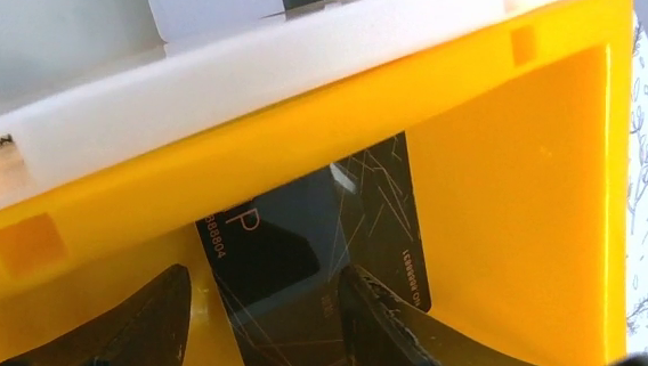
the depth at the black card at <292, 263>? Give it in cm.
15.8
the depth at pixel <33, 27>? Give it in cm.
11.7
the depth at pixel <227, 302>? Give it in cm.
14.7
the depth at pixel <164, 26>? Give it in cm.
13.4
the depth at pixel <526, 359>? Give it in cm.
16.2
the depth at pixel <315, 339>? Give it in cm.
16.9
